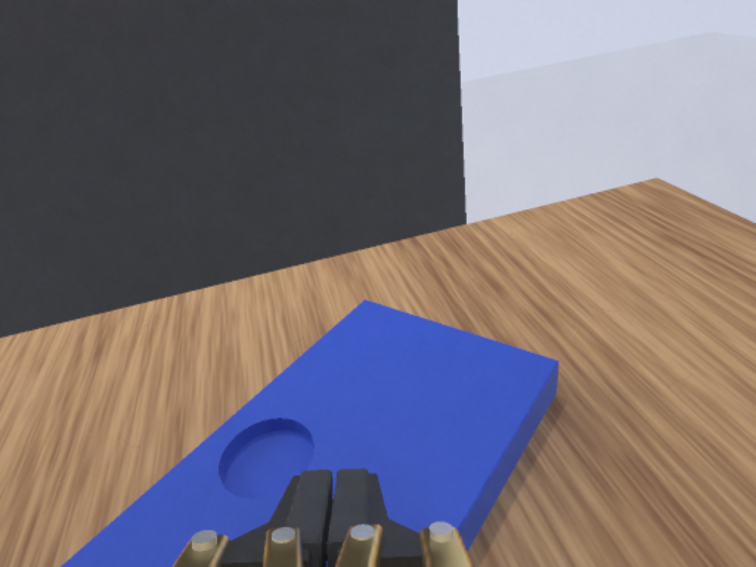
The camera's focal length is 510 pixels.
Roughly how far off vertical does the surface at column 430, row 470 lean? about 90 degrees
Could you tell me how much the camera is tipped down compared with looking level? about 33 degrees
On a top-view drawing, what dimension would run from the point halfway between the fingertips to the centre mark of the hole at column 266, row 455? about 1.4 inches
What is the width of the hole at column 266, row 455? about 1.2 inches
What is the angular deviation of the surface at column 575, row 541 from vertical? about 90 degrees
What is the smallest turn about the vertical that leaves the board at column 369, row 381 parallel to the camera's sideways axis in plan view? about 54 degrees
